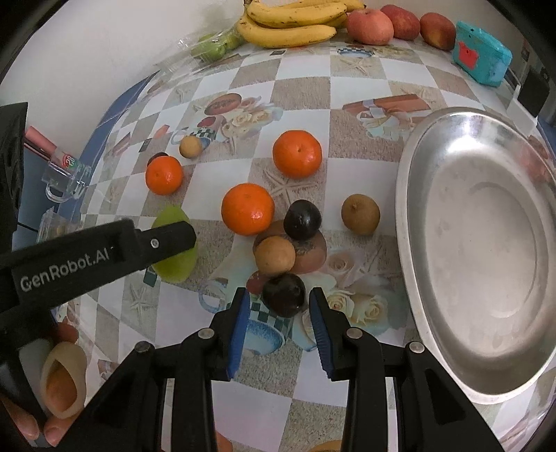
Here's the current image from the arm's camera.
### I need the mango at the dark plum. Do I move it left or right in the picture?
right

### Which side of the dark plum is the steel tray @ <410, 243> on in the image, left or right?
right

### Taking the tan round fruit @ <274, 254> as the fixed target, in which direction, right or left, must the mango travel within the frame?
right

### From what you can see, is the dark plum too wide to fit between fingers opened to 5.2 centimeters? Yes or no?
No.

